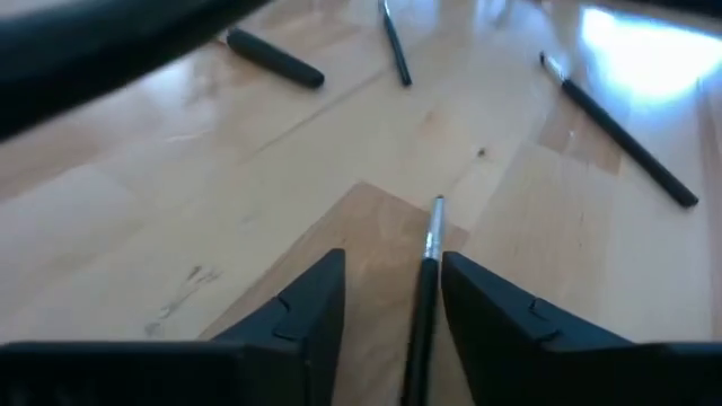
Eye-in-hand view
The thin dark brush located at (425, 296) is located 0.011 m from the end effector's fingertips.
